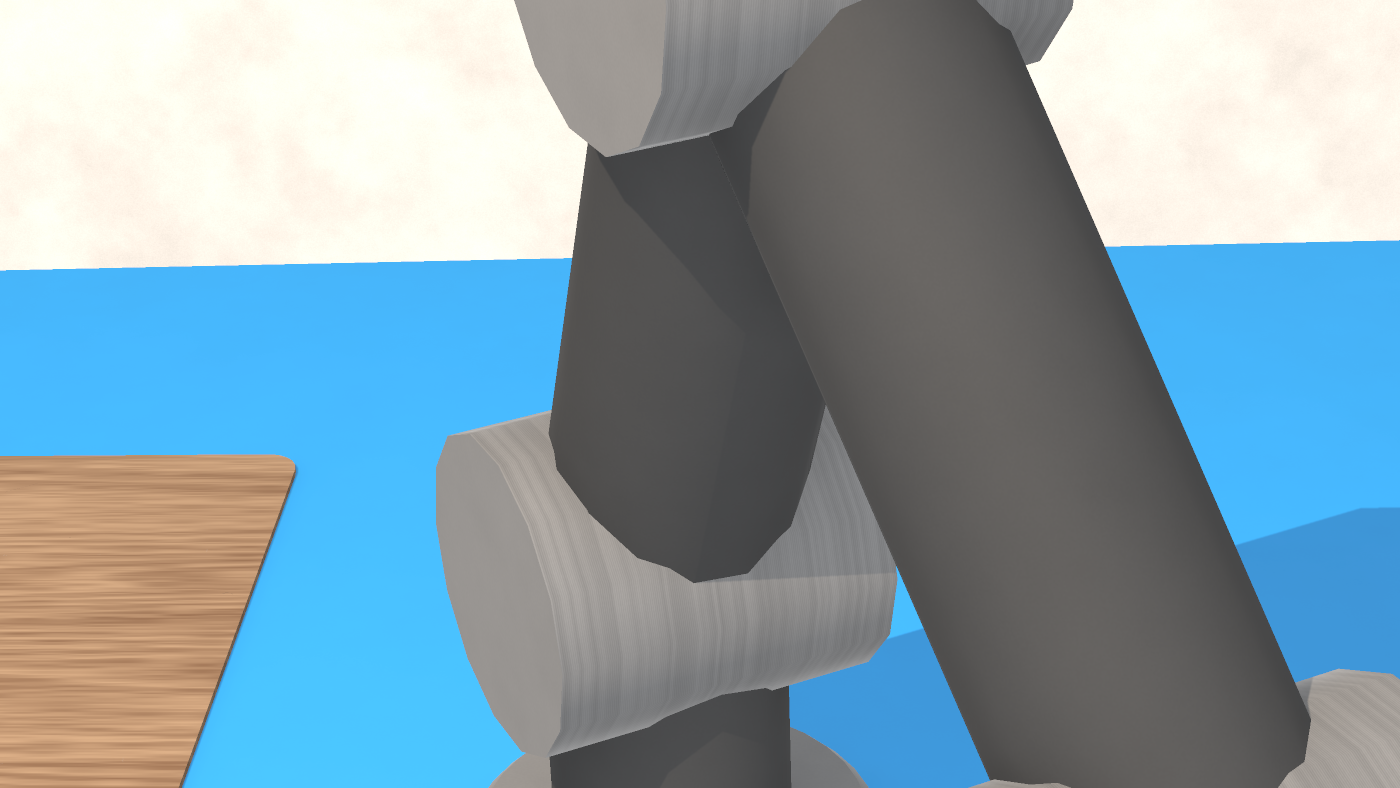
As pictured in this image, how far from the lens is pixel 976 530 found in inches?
27.45

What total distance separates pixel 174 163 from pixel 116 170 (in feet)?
0.11

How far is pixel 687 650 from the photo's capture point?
0.88m

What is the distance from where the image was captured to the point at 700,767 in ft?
3.01

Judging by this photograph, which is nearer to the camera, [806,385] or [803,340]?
[803,340]

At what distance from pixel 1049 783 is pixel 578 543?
0.21 meters

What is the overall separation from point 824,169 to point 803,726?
428 millimetres

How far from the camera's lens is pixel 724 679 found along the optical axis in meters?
0.89

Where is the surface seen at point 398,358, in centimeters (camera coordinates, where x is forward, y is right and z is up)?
(137.9, -14.9, 1.8)

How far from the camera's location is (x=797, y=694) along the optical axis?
1.10 meters

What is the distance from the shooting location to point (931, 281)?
692 millimetres

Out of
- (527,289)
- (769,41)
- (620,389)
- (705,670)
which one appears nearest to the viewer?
(769,41)

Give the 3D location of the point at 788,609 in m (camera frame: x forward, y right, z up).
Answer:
(0.887, 0.028, -0.068)

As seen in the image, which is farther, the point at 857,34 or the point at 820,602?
the point at 820,602

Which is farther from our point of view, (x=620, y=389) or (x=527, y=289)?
(x=527, y=289)

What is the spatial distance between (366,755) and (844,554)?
10.50 inches

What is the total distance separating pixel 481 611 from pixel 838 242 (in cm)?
27.0

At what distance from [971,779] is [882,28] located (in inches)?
16.87

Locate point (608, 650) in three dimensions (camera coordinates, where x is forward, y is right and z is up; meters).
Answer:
(0.864, -0.028, -0.079)

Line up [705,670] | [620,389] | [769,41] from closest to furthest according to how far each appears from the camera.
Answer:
[769,41] → [620,389] → [705,670]

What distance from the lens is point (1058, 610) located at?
693 mm

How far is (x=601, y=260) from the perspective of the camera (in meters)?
0.80

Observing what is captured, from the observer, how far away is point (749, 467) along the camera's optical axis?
0.84 meters
